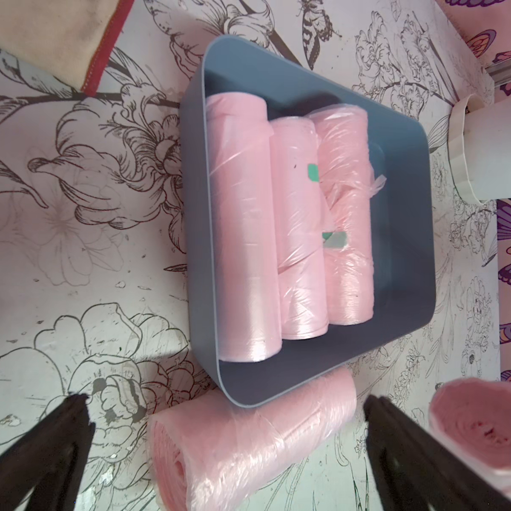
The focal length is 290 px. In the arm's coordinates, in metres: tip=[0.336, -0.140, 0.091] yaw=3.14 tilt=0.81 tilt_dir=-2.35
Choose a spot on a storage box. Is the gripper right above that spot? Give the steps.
Storage box: at (239, 68)
Where the gripper would land: (146, 356)
Error right in the picture ≈ 0.042 m
Error up in the picture ≈ 0.156 m
Picture right, in the arm's axes = (cos(yaw), sin(yaw)) = (cos(3.14), sin(3.14)) = (-1.000, 0.002)
Picture up, in the arm's axes = (-sin(yaw), cos(yaw)) = (-0.002, -1.000)
Move = error right × picture right + error up × picture up = 0.042 × (-1.000, 0.002) + 0.156 × (-0.002, -1.000) = (-0.042, -0.156) m
New position = tip + move = (0.336, -0.140) + (-0.042, -0.156) = (0.294, -0.296) m
Length of the move = √((-0.042)² + (-0.156)²) = 0.162 m
Lined up (within 0.02 m)? 0.162 ≥ 0.02, so no
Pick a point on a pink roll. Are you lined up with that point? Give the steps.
Pink roll: at (224, 448)
Where the gripper would land: (146, 356)
Error right in the picture ≈ 0.022 m
Error up in the picture ≈ -0.034 m
Picture right, in the arm's axes = (cos(yaw), sin(yaw)) = (cos(3.14), sin(3.14)) = (-1.000, 0.002)
Picture up, in the arm's axes = (-sin(yaw), cos(yaw)) = (-0.002, -1.000)
Move = error right × picture right + error up × picture up = 0.022 × (-1.000, 0.002) + (-0.034) × (-0.002, -1.000) = (-0.022, 0.034) m
New position = tip + move = (0.336, -0.140) + (-0.022, 0.034) = (0.314, -0.106) m
Length of the move = √((-0.022)² + 0.034²) = 0.040 m
Lined up (within 0.02 m)? 0.040 ≥ 0.02, so no
